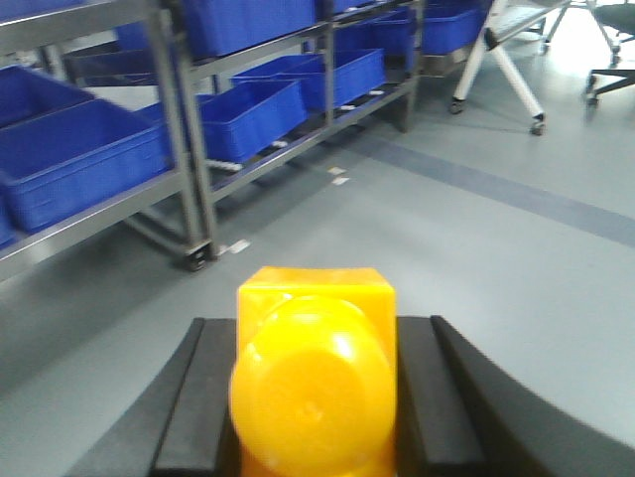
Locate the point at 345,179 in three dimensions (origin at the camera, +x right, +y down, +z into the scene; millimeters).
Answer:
(131, -189, 2171)

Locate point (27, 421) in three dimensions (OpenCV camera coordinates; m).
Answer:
(-0.723, 0.501, 1.234)

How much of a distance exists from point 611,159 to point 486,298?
1.19 m

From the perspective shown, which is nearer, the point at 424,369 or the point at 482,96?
the point at 424,369

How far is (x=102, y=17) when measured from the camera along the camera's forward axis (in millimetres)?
1114

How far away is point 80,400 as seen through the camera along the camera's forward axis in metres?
1.28

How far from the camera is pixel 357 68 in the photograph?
2.17 m

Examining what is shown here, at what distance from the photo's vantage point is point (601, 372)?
1.32m

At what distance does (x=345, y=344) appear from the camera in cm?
8.4

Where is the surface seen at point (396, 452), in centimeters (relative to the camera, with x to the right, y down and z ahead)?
(1.5, 4.3, 9.1)

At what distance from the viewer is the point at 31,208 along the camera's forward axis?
119.3 cm

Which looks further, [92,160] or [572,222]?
[572,222]

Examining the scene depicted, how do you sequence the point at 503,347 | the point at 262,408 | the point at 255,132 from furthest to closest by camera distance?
the point at 255,132
the point at 503,347
the point at 262,408

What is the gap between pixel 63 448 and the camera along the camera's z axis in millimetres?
1176

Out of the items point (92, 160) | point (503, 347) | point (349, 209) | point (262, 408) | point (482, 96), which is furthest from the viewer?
point (482, 96)

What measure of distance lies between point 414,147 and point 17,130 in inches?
65.47

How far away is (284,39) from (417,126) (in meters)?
1.18

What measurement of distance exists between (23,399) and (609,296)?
1714mm

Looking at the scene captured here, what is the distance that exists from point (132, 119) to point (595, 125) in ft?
7.44

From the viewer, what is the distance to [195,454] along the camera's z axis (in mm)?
77

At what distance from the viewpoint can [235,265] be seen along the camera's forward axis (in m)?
1.71

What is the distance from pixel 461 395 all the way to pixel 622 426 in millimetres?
1390

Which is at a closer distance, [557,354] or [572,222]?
[557,354]
